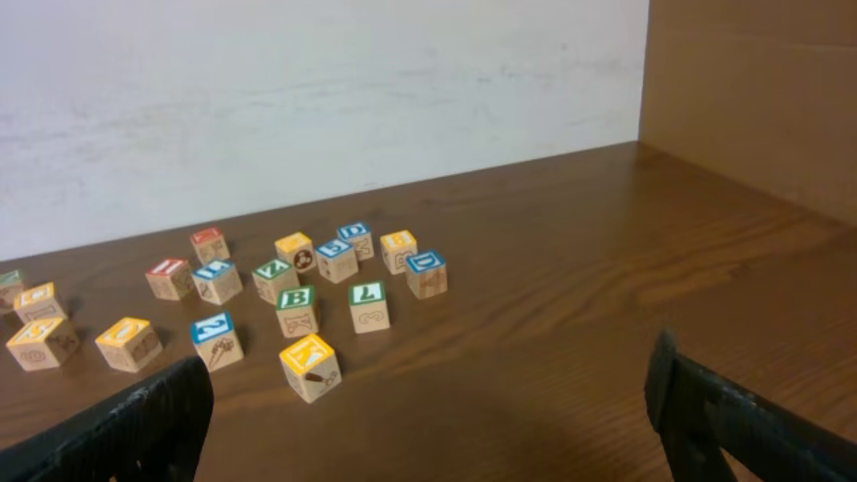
Question: What is the remaining forward travel for the fingers to reach the yellow block at (311, 350)? Answer in a sentence.
Answer: Depth-wise, along the approach, the yellow block at (311, 350) lies in front of the fingers by 17.7 cm.

Question: What is the remaining forward travel for the fingers to reach the pale block at (129, 346)? Answer in a sentence.
Answer: Depth-wise, along the approach, the pale block at (129, 346) lies in front of the fingers by 19.9 cm.

Question: What is the remaining forward travel for the fingers to reach the yellow cube at (46, 342)? Answer in a sentence.
Answer: Depth-wise, along the approach, the yellow cube at (46, 342) lies in front of the fingers by 20.9 cm.

Question: Quick one: lateral offset from the jaws to the yellow block at (311, 350)? Answer in a sentence.
Answer: Measured left/right from the fingertips, the yellow block at (311, 350) sits 8.2 cm left.

Question: Q: lateral offset of the yellow cube at (46, 342) from the end effector's fingertips. Answer in a sentence.
Answer: Seen from the wrist camera, the yellow cube at (46, 342) is offset from the fingertips by 30.8 cm left.

